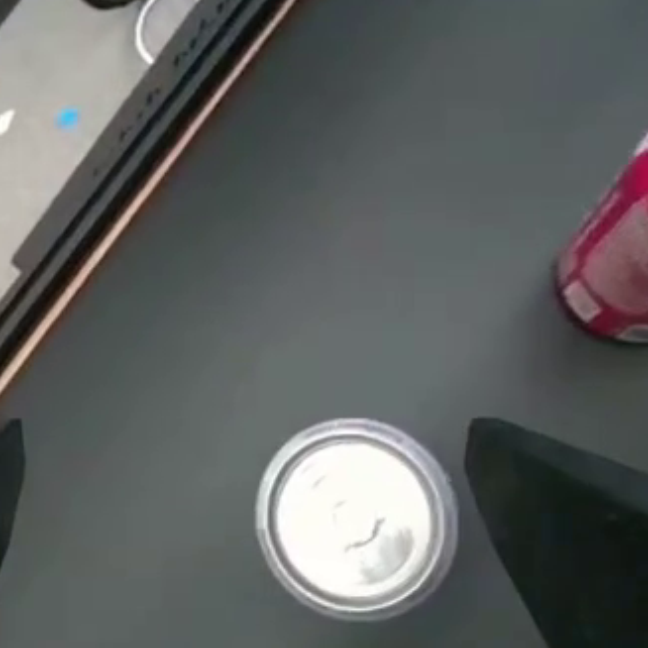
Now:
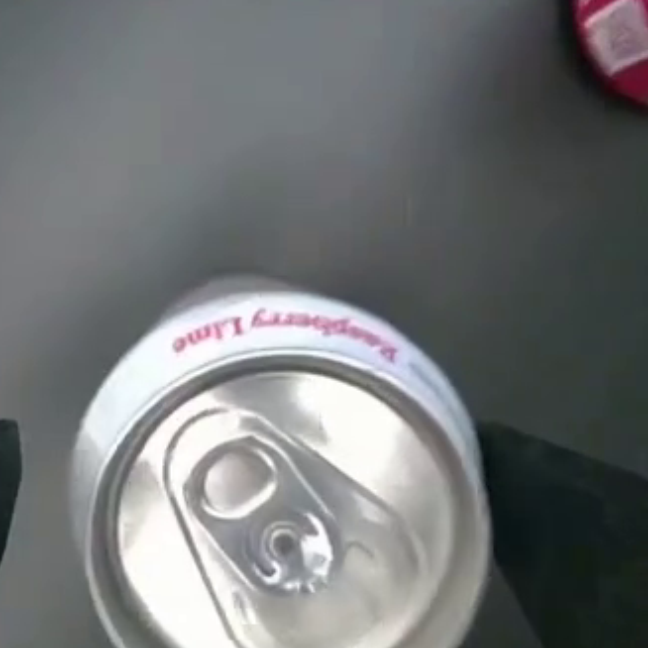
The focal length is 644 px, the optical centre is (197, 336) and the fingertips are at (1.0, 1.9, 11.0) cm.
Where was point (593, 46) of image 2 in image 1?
[572, 308]
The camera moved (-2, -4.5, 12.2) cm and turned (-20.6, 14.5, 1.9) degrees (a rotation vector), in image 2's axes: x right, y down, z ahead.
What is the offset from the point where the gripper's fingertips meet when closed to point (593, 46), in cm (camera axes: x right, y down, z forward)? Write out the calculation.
Same point in image 1: (572, 308)
Lens distortion: small
With the camera's turn undone = (572, 308) rotated by (20.6, -14.5, -1.9) degrees = (393, 67)
Parallax in x = 393 - 593 = -200 px
Pixels from centre = 393 - 197 = 196 px
Depth = (focal length × move right - pixels from centre × move ahead) / parallax = (644 × (-2) - 196 × 12.2) / (-200) = (-1288 - 2391.2) / (-200) = -3679.2 / (-200) = 18.4 cm
Right of the camera ≈ 11.5 cm
Down from the camera ≈ -8.4 cm
Offset = (right, down, depth) - fingertips = (11.5, -8.4, 18.4) - (1.0, 1.9, 11.0) = (10.5, -10.3, 7.4) cm
Is that point where the fingertips would close? no
